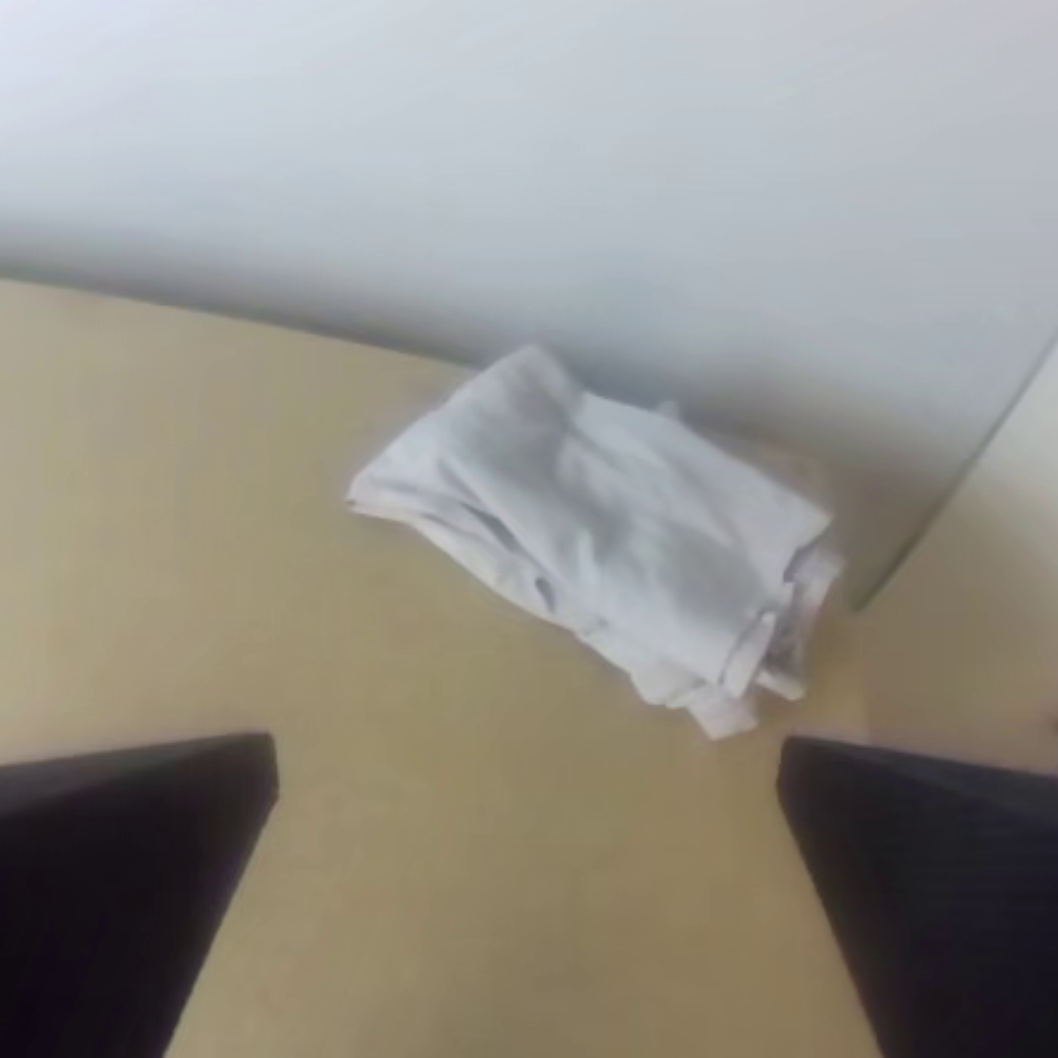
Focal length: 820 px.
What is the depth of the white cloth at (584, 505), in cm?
49.7
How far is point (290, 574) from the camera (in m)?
0.458
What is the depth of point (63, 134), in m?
0.653
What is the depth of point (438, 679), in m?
0.435
